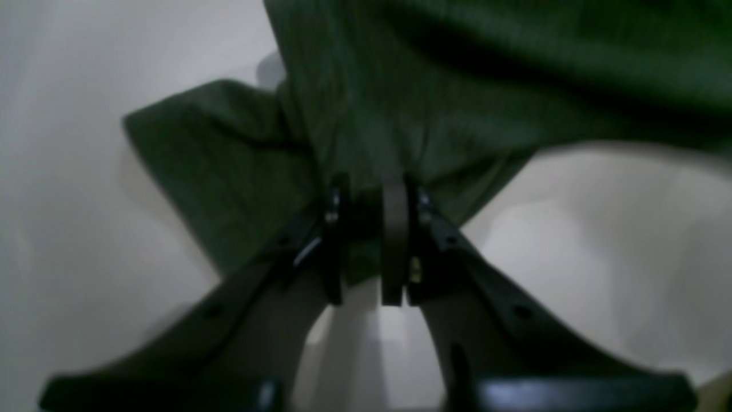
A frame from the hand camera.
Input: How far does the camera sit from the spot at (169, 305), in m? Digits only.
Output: 0.111
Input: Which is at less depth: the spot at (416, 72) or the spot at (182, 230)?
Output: spot at (182, 230)
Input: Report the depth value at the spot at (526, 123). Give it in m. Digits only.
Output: 0.133
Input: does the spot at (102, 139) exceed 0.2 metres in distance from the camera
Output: no
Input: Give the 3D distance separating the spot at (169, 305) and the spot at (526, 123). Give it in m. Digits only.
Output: 0.158
